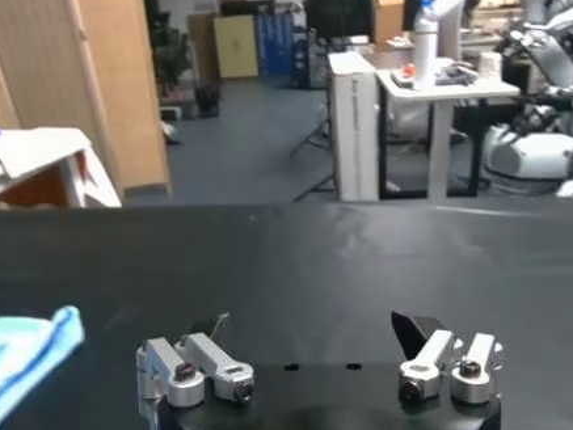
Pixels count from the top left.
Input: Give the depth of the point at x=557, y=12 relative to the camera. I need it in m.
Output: Close to 2.412 metres.
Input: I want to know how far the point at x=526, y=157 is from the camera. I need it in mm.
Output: It's 2480 millimetres away.
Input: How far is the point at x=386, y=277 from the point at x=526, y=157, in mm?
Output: Approximately 2441 millimetres.
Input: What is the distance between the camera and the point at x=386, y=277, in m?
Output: That's 0.448 metres.
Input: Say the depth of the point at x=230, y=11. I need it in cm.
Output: Depth: 737.8 centimetres.
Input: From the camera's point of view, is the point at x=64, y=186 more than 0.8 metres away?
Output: yes
